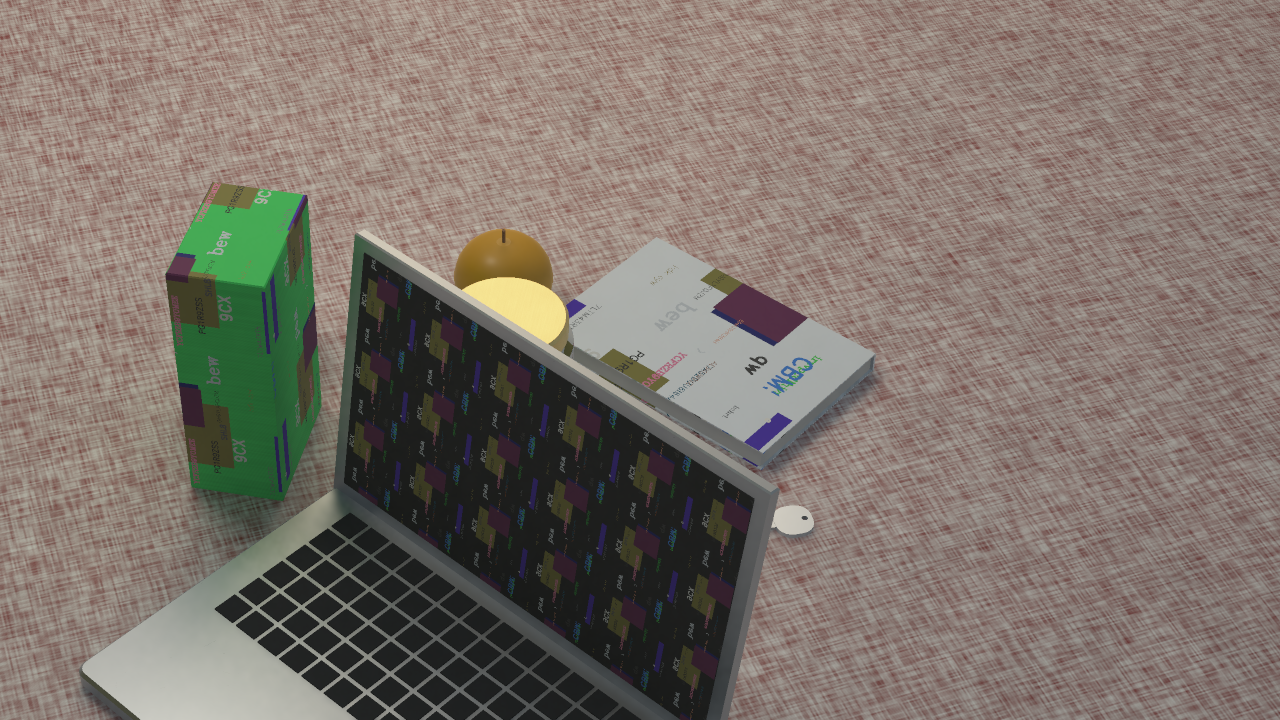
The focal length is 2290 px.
How far is the box at x=246, y=339 located from the key at x=793, y=521 (m)? Answer: Somewhere around 0.36 m.
So how far is pixel x=221, y=204 from the book at x=713, y=352 (m)? Answer: I get 0.36 m.
Give me the depth of the box at x=246, y=339. Answer in m. Answer: It's roughly 1.37 m from the lens.
Pixel x=525, y=604 and pixel x=151, y=426: distance (m)? Answer: Looks like 0.30 m.
Depth of the key at x=793, y=521 from the viewer (m)? Answer: About 1.46 m.
Does pixel x=151, y=426 fall at a range of less than 3 m from the camera? Write 1 for yes and 0 for no. Answer: 1
Please give distance of pixel x=680, y=330 from pixel x=230, y=611. Answer in m. Answer: ~0.38 m
